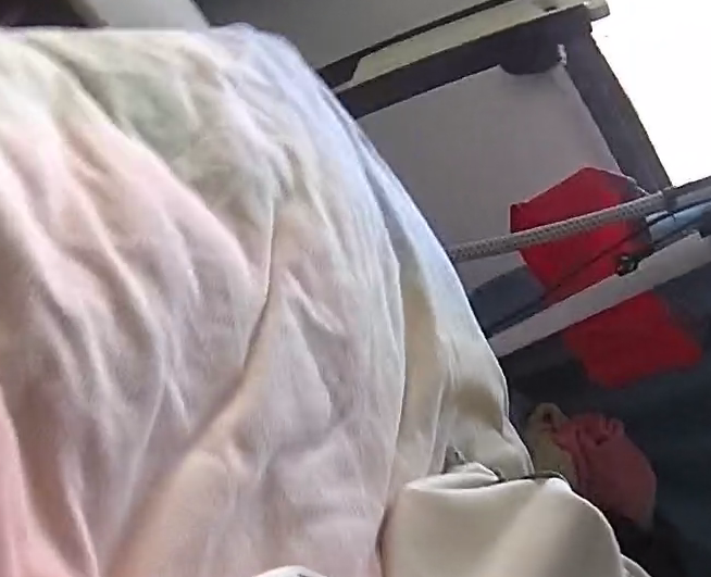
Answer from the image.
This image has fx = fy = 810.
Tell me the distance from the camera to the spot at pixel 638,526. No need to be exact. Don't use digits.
Five feet
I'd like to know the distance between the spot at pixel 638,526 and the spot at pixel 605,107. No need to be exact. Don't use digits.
Three feet
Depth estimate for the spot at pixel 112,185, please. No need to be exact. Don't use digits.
One foot
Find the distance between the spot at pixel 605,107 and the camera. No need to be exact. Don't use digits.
Six feet
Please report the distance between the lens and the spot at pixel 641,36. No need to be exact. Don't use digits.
Six feet
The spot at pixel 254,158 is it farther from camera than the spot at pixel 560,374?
No
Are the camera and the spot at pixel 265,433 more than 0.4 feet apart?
Yes
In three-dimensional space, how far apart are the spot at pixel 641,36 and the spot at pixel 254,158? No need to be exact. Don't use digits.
Five feet
